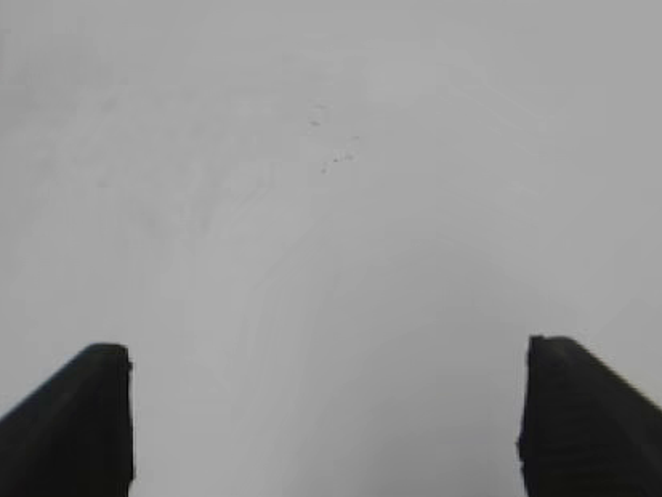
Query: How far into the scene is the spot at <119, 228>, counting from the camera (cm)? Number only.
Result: 42.7
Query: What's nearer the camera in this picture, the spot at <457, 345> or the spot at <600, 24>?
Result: spot at <457, 345>
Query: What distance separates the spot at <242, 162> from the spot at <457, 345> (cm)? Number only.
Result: 16.4
